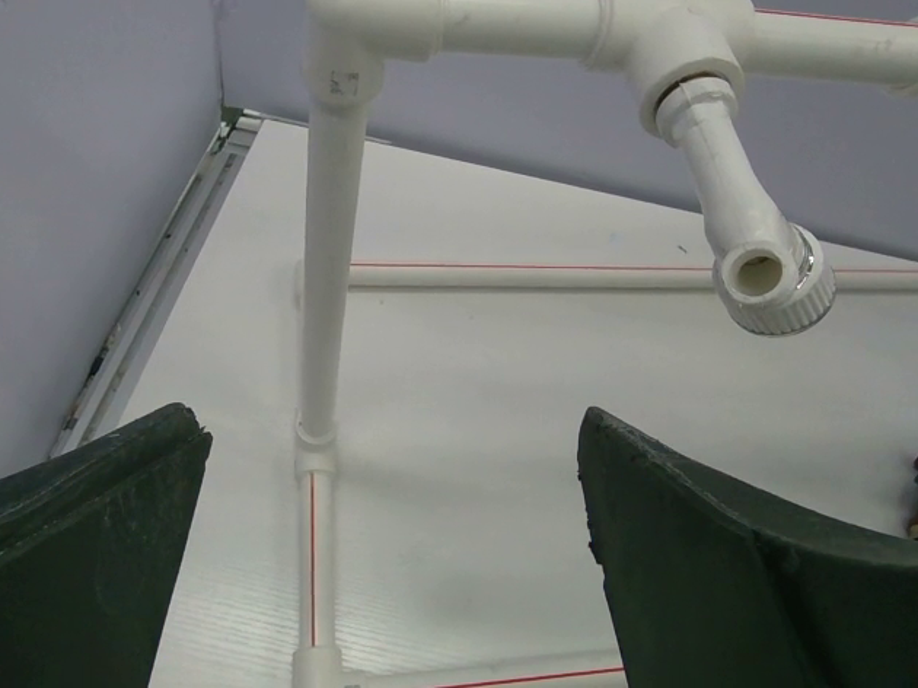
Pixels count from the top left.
Operator check: the white tap at (751, 207) left or right of TCP?
right
What's the camera depth reading for the white tap at (751, 207)? In cm, please. Roughly is fine.
20 cm
